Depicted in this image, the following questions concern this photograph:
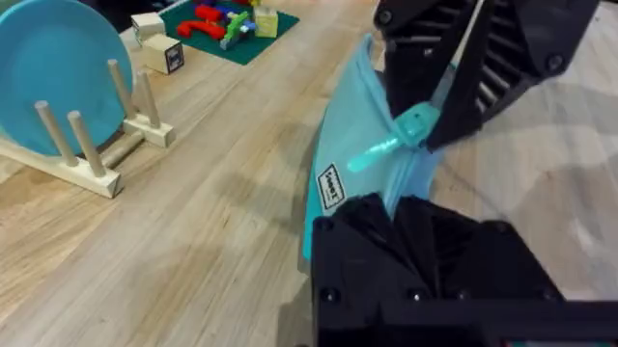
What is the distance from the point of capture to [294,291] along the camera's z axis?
0.795 feet

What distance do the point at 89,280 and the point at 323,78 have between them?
32.2 cm

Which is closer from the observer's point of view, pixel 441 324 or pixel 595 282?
pixel 441 324

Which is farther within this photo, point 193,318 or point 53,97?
point 53,97

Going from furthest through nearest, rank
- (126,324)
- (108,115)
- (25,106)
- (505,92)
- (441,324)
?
(108,115)
(25,106)
(126,324)
(505,92)
(441,324)

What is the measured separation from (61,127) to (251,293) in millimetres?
189

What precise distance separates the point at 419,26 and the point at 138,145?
0.846 feet

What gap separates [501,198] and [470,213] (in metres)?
0.04

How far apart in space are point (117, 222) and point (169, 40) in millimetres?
228

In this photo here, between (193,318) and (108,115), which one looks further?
(108,115)

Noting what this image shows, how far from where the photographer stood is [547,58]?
0.15 m

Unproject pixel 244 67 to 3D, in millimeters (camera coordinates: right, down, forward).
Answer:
(-75, -133, 427)

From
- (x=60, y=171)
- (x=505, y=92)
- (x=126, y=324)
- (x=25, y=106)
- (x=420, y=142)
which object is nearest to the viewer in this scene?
(x=505, y=92)

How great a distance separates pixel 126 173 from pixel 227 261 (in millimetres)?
121

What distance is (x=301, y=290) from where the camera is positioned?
9.58 inches

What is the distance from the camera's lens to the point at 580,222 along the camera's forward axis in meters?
0.32

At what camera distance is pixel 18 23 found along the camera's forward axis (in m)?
0.22

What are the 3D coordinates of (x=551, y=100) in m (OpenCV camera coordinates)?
(0.326, -0.101, 0.466)

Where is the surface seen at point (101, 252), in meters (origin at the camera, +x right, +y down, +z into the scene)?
(-0.142, 0.052, 0.245)

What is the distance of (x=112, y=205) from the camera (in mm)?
271

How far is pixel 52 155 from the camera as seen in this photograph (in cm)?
26.4

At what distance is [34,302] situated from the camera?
21.7cm

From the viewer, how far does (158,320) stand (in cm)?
21.9
